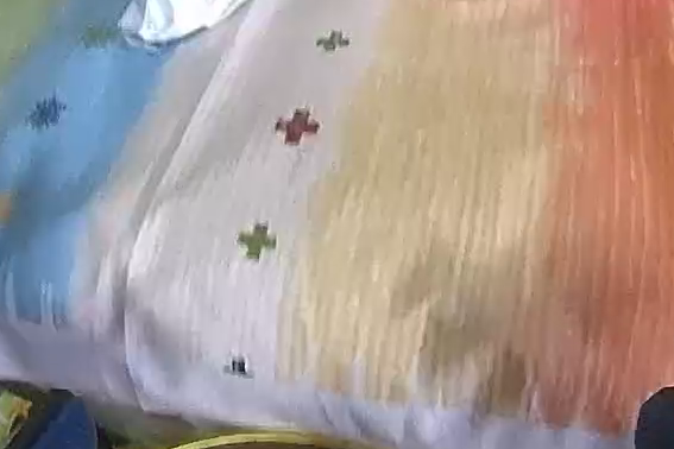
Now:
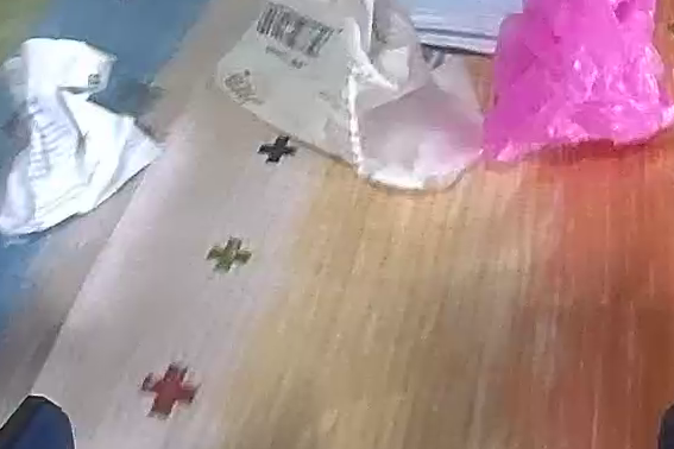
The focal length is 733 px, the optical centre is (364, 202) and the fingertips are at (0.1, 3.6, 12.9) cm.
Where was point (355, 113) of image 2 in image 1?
out of view
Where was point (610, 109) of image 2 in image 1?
out of view
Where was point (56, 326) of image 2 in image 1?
[194, 102]
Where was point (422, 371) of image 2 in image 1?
[486, 105]
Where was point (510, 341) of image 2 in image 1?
[549, 86]
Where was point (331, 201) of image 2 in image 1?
[405, 7]
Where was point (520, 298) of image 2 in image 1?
[553, 60]
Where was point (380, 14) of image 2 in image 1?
out of view
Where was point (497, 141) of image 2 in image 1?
out of view
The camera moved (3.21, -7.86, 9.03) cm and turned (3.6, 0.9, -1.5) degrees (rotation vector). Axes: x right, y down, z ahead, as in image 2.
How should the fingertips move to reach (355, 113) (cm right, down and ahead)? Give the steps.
Match in image 1: out of view, so can't triangulate
Depth by eye ~ 25.7 cm
Right of the camera = (x - centre x) * depth / focal length = (355 - 364) * 25.7 / 733 = -0.3 cm
Down from the camera = (y - centre y) * depth / focal length = (113 - 202) * 25.7 / 733 = -3.1 cm
Offset = (right, down, depth) - fingertips = (-0.3, -3.1, 25.7) - (0.1, 3.6, 12.9) = (-0.4, -6.7, 12.8) cm
Between the fingers? no
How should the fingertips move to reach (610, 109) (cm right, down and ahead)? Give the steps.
Match in image 1: out of view, so can't triangulate
Depth by eye ~ 25.1 cm
Right of the camera ~ 8.8 cm
Down from the camera ~ -3.3 cm
Offset = (right, down, depth) - fingertips = (8.8, -3.3, 25.1) - (0.1, 3.6, 12.9) = (8.7, -6.9, 12.2) cm
Between the fingers? no
